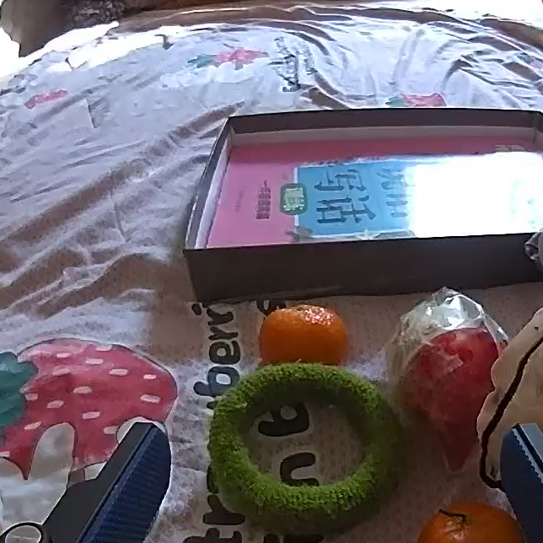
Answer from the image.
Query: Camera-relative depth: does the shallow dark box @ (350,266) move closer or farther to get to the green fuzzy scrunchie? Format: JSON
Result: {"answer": "closer"}
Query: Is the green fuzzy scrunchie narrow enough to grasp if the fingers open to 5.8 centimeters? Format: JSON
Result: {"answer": false}
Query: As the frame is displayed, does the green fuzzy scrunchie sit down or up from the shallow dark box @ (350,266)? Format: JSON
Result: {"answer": "down"}
